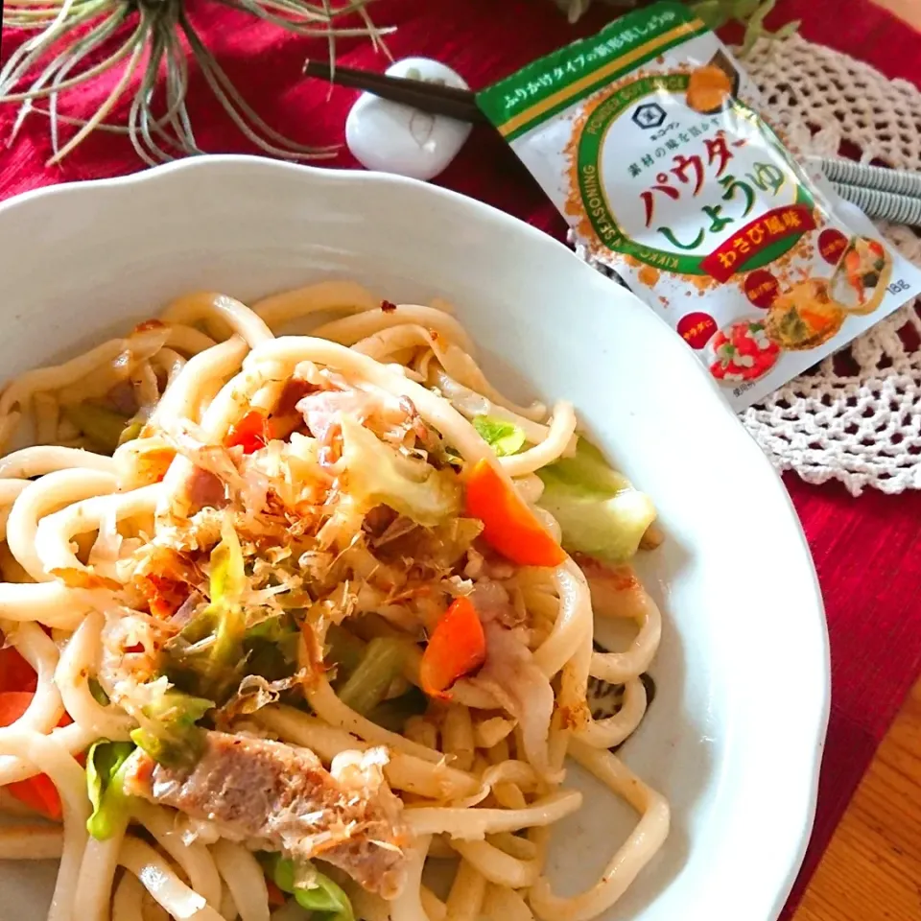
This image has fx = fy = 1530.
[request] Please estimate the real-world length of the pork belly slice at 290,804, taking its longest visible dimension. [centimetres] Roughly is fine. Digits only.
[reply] 6
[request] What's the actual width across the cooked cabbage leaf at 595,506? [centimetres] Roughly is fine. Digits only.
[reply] 2
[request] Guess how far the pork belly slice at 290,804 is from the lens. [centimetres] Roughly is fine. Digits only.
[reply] 35
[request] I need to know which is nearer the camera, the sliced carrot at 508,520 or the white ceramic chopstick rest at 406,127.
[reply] sliced carrot
